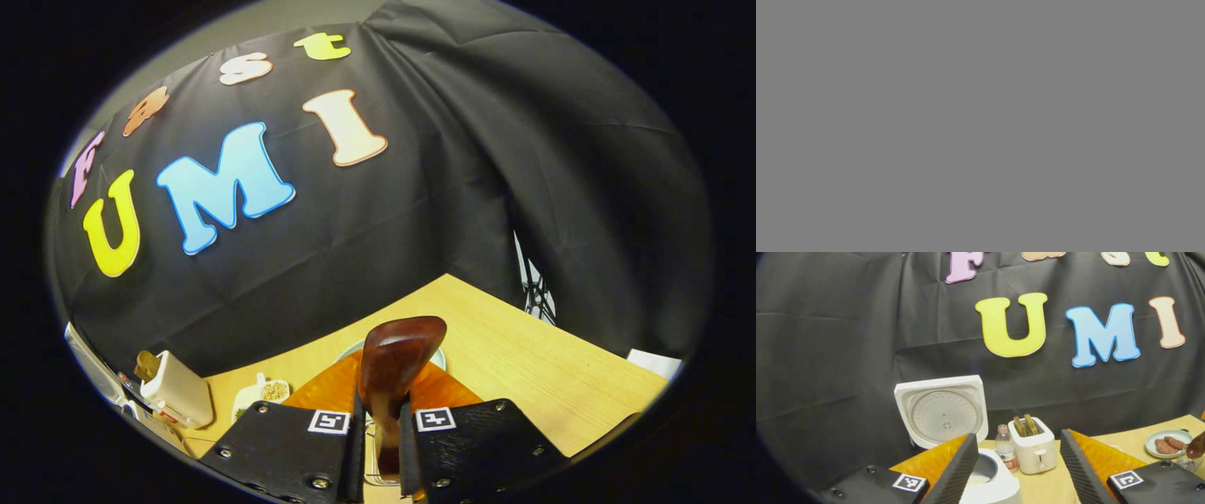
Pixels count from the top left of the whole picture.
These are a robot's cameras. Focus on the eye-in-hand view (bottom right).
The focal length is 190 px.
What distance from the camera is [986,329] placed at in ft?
2.99

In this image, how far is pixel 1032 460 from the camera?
1.827ft

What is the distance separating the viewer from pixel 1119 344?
0.71m

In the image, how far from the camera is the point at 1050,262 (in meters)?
0.76

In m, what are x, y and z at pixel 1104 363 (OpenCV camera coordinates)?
(0.590, -0.062, 0.756)

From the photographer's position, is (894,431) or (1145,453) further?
(894,431)

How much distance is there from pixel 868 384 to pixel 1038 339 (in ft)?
2.98

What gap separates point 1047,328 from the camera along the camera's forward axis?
2.708 feet

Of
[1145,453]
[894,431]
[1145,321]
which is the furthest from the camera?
[894,431]

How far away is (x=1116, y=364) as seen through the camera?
73.4cm

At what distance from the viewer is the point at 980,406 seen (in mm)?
571

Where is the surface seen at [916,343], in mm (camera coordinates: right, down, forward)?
(-381, -214, 1039)

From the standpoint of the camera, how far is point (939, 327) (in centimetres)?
99.0

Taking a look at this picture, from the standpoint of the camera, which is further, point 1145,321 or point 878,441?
point 878,441

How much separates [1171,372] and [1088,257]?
2.858 ft

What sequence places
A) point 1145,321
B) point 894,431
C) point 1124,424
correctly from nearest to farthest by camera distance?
point 1145,321, point 1124,424, point 894,431

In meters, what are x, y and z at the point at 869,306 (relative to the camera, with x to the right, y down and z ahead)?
(-0.658, -0.418, 0.869)

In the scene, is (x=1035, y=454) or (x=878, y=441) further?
(x=878, y=441)

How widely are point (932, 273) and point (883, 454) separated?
48.14 inches

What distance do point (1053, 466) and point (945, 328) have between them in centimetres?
89.7

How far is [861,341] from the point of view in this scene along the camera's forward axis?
834 millimetres

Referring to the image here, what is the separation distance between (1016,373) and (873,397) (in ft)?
2.52

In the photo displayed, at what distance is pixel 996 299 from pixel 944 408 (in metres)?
0.66
